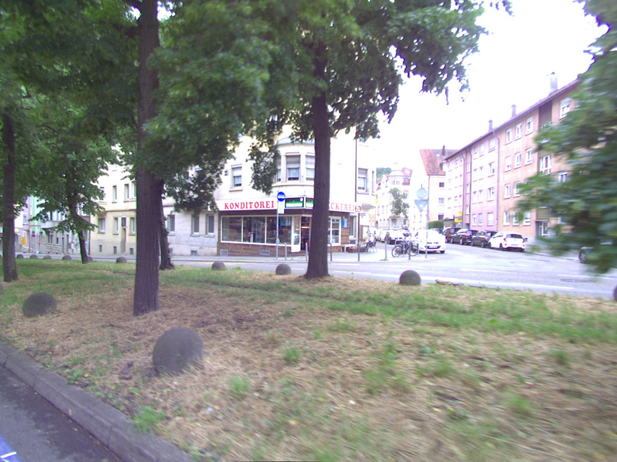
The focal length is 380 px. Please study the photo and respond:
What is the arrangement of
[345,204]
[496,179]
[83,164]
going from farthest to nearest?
[496,179]
[345,204]
[83,164]

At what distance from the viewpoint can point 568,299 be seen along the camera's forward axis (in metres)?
6.82

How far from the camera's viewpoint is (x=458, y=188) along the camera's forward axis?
183 ft

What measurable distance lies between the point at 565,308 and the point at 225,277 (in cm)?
747

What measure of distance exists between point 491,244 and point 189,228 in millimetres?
24887

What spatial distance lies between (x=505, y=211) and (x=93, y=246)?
148 feet

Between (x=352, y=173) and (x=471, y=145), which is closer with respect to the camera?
(x=352, y=173)

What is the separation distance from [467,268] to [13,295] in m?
14.2

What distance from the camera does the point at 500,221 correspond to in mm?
42493

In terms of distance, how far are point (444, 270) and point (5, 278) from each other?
14819 millimetres

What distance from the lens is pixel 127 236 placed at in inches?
1462

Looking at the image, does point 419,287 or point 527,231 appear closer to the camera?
point 419,287

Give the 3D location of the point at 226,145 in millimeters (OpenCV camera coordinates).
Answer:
(-939, -952, 4354)

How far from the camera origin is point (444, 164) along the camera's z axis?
70.6 m

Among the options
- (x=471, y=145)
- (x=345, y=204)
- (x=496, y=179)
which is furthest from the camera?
(x=471, y=145)

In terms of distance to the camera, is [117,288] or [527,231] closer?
[117,288]

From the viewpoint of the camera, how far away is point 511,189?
4006 centimetres

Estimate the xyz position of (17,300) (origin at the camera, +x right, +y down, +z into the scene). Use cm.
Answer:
(-571, 132, 719)

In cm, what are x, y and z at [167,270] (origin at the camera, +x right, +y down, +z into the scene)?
(-514, 139, 1365)

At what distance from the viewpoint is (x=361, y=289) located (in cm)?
787

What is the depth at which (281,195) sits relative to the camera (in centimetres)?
2165

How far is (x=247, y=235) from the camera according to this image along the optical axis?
30.2 metres

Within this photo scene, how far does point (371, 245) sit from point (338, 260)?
20.0ft
